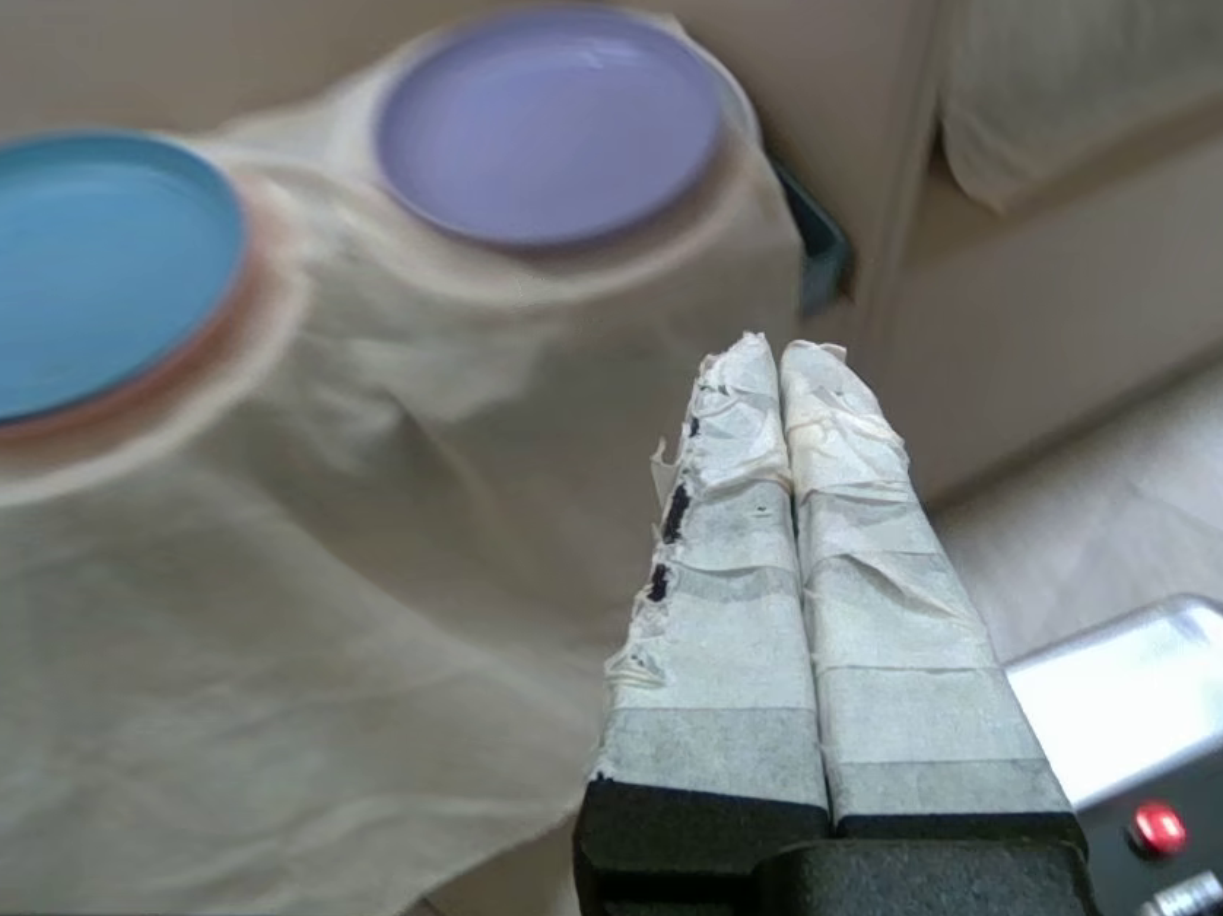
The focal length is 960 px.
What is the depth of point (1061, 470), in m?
0.982
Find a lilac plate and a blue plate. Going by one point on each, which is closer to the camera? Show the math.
Lilac plate: pixel (550, 118), depth ≈ 56.0 cm
Blue plate: pixel (37, 264), depth ≈ 47.9 cm
Comparison: 47.9 < 56.0
Closer to the camera: blue plate
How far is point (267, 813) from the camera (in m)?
0.505
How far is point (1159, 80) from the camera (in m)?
0.688
